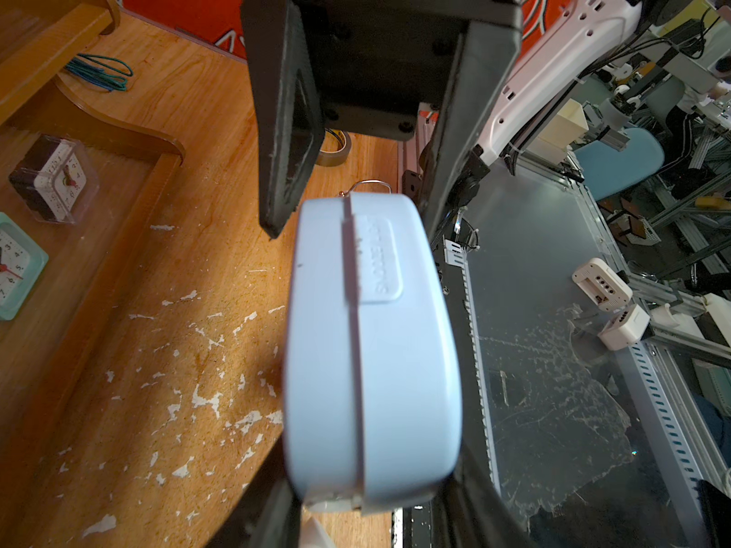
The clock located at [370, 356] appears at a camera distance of 68 millimetres.
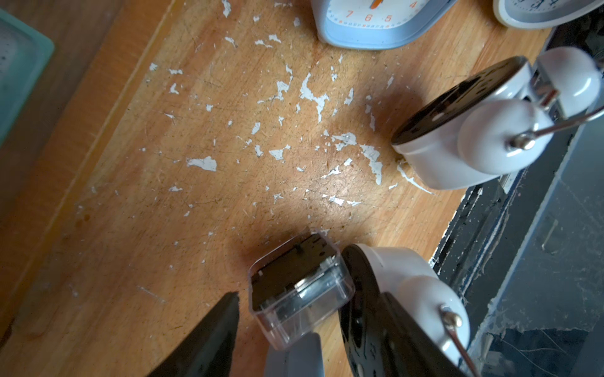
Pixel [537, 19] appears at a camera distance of 196 millimetres.
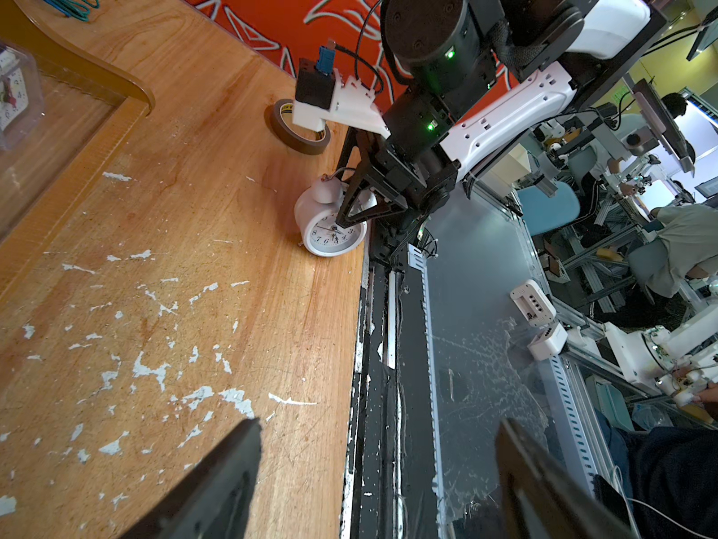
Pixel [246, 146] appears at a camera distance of 432 millimetres.
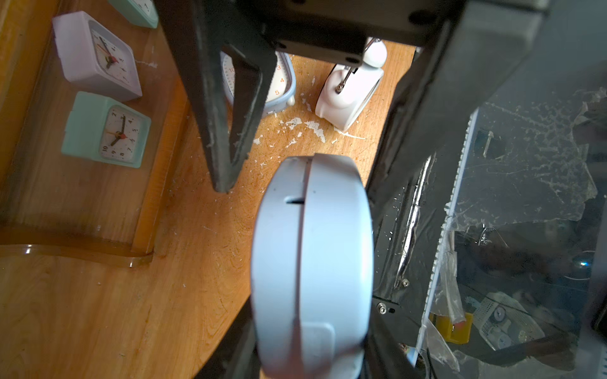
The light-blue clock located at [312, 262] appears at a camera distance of 67 millimetres.
